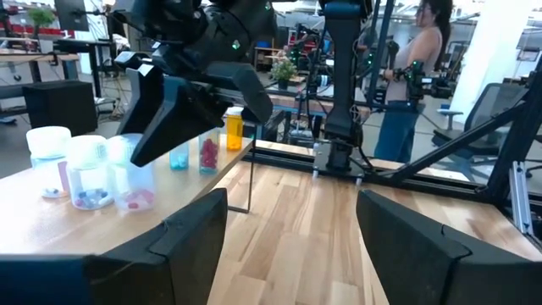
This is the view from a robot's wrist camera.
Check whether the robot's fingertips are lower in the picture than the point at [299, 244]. no
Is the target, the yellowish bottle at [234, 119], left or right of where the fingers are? left
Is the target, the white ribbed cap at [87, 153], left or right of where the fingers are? left
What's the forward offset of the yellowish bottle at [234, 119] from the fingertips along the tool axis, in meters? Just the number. 0.297
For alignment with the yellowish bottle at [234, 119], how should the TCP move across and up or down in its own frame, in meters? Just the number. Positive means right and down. (-0.067, 0.034)
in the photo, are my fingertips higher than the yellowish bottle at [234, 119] no
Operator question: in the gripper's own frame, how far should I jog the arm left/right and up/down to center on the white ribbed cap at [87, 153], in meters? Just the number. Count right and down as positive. (-0.170, 0.024)
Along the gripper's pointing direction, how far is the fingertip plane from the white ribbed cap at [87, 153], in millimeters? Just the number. 124
